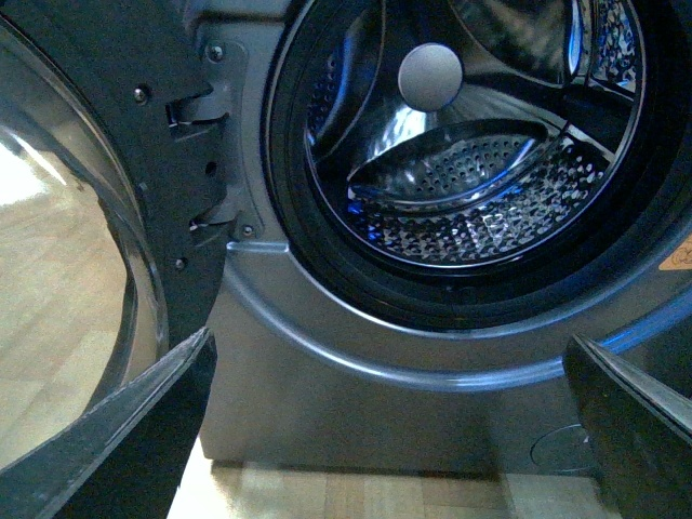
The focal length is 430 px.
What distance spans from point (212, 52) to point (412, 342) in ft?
1.121

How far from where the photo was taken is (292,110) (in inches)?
13.62

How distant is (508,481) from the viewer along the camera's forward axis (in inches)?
24.78

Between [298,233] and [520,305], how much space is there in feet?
0.829

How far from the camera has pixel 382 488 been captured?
2.036 feet

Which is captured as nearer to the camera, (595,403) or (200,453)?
(595,403)

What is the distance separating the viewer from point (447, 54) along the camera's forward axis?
0.723 m

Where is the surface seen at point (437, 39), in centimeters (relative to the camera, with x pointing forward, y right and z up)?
(71.1, 15.2, 37.6)

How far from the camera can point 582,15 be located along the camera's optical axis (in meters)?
0.678

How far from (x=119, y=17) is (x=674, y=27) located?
39.0 centimetres

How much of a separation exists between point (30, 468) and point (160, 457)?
0.070 ft

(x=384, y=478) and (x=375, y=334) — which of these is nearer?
(x=375, y=334)

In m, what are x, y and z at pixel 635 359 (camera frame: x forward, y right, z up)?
(0.476, 0.323, -0.104)

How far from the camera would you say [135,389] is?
7.6cm

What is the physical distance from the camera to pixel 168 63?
0.269 meters

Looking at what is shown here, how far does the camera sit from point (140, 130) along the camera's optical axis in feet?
0.854

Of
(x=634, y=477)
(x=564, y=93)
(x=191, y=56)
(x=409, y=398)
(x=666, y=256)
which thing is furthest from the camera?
(x=564, y=93)
